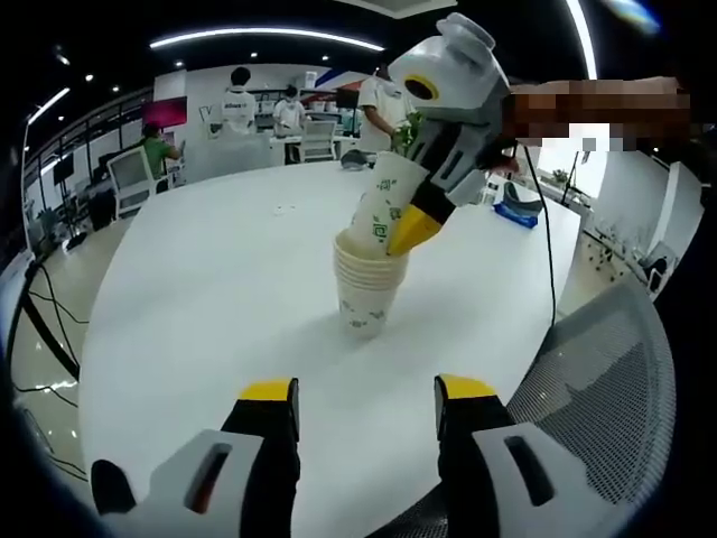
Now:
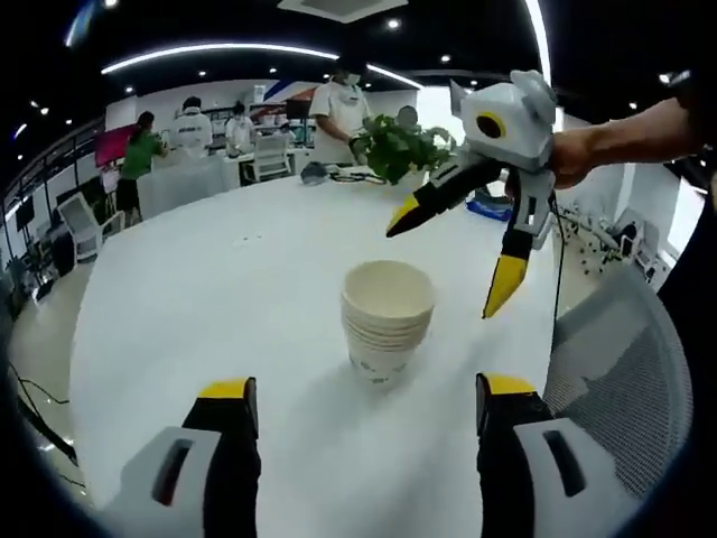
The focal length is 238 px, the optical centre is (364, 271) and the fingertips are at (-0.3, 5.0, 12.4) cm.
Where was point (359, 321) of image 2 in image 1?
[350, 269]
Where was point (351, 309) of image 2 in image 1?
[344, 260]
